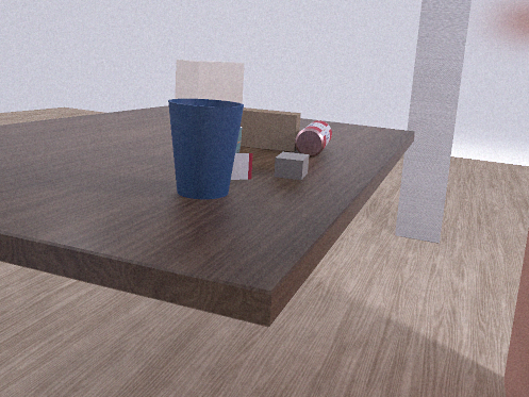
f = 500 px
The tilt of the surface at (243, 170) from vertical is 0 degrees.
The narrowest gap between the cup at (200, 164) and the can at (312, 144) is 260 mm.
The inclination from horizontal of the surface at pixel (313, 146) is 89 degrees.
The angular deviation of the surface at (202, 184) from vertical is 7 degrees.
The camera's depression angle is 16 degrees.
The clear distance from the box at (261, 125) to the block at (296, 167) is 157 mm.
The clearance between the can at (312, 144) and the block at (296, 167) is 119 mm.
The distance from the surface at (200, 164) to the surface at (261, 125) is 364 mm.
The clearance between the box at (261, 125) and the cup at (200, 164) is 286 mm.
